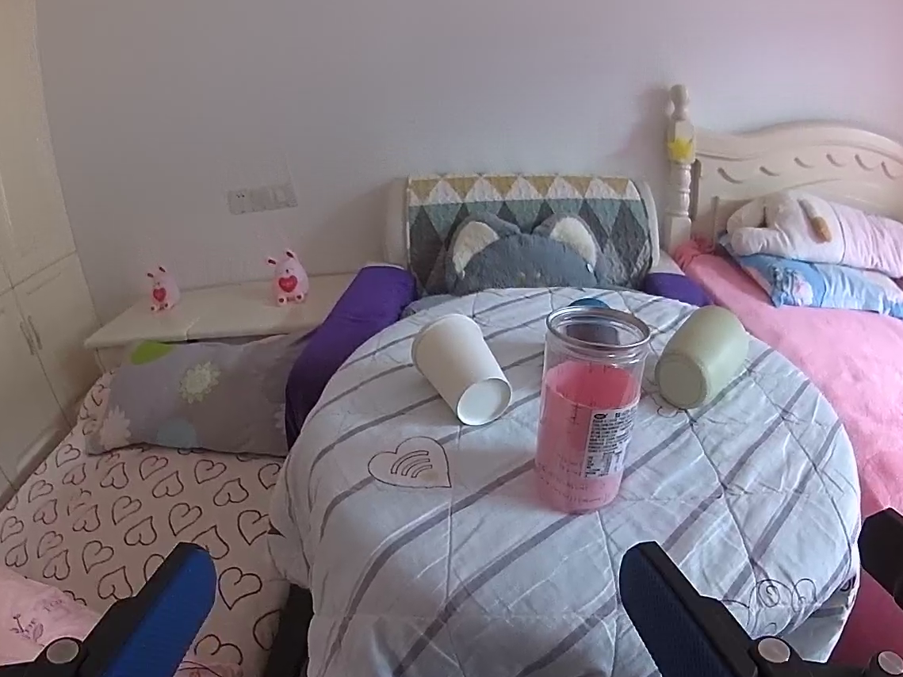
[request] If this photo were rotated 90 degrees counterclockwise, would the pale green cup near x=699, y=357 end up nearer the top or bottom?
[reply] top
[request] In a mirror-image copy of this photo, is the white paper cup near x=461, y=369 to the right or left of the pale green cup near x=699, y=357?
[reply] right
